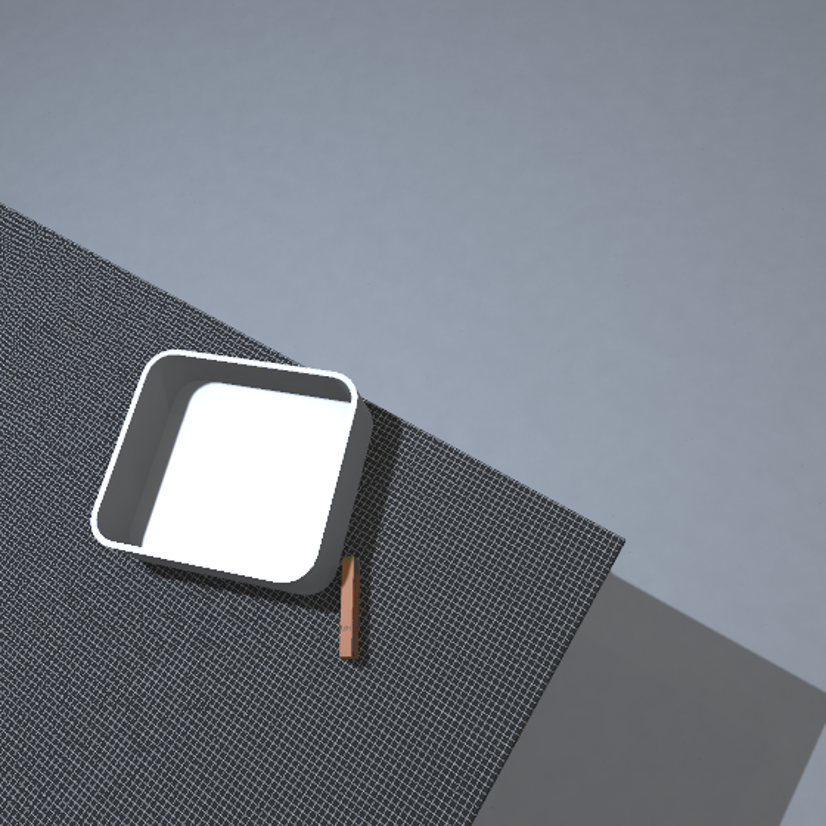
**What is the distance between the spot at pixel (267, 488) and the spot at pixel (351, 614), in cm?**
About 25 cm.

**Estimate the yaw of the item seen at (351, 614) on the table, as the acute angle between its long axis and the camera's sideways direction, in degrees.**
About 90 degrees.

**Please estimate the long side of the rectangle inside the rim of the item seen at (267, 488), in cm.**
About 33 cm.

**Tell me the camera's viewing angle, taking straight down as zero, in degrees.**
About 23 degrees.

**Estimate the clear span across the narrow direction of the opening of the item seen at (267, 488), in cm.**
About 30 cm.

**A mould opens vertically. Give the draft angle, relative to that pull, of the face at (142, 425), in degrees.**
About 0 degrees.

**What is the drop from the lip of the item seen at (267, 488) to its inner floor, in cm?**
About 10 cm.

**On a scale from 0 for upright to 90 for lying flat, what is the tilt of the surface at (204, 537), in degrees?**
About 90 degrees.

